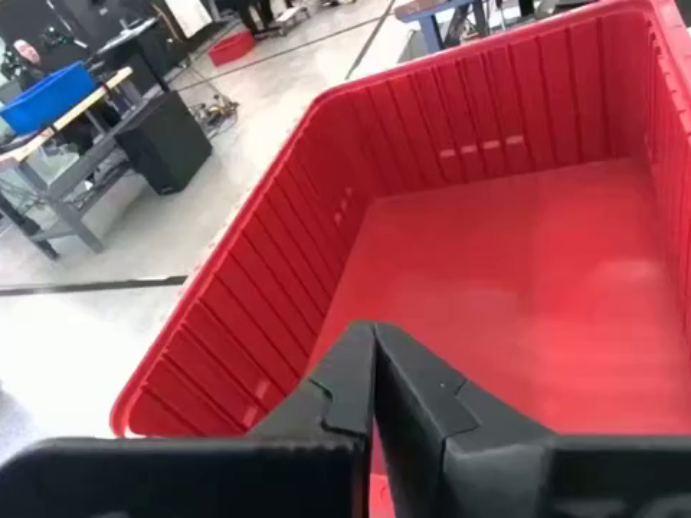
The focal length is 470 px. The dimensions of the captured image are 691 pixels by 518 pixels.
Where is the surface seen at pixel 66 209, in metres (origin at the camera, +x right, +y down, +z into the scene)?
(-2.005, -0.357, 3.295)

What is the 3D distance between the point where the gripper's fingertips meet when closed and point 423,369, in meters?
0.032

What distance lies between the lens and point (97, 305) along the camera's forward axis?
9.269ft

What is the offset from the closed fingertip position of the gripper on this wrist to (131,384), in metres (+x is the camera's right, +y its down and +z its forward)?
(-0.181, 0.082, 0.263)

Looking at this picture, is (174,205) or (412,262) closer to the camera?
(412,262)

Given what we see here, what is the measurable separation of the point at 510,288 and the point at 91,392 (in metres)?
2.281

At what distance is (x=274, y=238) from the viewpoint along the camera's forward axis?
54.5 centimetres

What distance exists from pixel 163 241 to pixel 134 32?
217.3cm

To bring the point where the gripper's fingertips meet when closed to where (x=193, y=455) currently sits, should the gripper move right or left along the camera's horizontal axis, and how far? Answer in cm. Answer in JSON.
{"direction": "left", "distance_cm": 1.9}

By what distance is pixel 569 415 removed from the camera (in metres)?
0.414

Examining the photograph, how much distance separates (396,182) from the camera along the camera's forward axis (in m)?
0.757

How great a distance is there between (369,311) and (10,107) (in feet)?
11.577

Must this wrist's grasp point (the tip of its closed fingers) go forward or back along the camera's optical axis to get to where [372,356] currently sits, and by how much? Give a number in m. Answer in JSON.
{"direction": "back", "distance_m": 0.026}

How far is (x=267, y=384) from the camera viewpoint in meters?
0.503

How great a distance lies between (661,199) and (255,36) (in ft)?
21.290

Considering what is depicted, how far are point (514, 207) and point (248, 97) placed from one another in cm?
456.9

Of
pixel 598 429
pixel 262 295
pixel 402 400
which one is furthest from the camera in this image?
pixel 262 295

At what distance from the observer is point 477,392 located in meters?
0.071

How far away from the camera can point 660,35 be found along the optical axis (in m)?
0.435

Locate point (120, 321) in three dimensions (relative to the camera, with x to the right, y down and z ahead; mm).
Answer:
(-1272, 354, 2591)

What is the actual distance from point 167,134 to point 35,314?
1.602m

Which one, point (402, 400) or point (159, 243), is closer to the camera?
point (402, 400)

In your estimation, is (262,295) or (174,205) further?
(174,205)

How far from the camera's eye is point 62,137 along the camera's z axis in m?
3.298

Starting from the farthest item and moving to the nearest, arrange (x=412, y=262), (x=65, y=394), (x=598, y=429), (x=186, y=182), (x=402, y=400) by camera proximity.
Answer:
(x=186, y=182), (x=65, y=394), (x=412, y=262), (x=598, y=429), (x=402, y=400)

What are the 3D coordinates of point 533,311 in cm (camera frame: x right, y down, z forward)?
(20.4, 5.7, 50.9)

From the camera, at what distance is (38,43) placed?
362.6 cm
